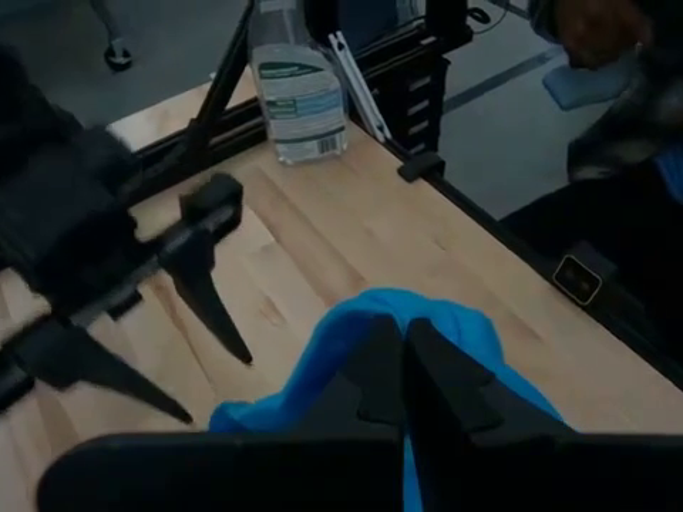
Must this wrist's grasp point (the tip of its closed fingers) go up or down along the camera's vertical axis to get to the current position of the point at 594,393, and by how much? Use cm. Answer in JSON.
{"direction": "down", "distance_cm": 10.4}

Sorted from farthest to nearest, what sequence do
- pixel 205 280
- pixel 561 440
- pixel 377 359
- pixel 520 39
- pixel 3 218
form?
pixel 520 39 → pixel 205 280 → pixel 3 218 → pixel 377 359 → pixel 561 440

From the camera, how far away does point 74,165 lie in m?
0.222

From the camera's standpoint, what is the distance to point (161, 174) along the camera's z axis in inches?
23.59

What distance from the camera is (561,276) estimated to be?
44.5cm

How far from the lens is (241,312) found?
1.594 feet

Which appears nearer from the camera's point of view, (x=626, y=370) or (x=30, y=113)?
(x=30, y=113)

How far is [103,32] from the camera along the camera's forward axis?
2.471m

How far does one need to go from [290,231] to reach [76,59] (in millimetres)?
2344

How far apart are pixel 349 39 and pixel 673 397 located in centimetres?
63.5

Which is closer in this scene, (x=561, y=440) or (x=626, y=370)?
(x=561, y=440)

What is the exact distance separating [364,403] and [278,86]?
505 millimetres

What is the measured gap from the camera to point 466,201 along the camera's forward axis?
546mm

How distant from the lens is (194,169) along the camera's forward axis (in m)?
0.619

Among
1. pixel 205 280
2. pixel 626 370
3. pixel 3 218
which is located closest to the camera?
pixel 3 218

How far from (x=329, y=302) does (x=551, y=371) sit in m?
0.227

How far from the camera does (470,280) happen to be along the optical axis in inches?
18.99

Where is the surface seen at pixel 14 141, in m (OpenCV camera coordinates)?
(-0.155, -0.054, 0.229)

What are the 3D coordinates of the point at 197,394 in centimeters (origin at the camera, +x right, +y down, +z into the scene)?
(-13.4, 12.9, 43.7)

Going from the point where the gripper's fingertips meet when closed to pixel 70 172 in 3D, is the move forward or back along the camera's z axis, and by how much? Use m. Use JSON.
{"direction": "forward", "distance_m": 0.112}

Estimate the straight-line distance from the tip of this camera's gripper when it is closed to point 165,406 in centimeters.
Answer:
19.2

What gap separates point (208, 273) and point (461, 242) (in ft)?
1.044

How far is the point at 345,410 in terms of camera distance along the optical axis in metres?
0.063

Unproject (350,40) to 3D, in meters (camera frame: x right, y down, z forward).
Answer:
(0.015, -0.332, 0.713)

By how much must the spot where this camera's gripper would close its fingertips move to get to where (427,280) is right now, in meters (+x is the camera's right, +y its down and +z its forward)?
(0.074, 0.006, 0.378)

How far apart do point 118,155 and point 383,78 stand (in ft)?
1.779

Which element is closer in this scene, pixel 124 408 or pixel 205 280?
pixel 205 280
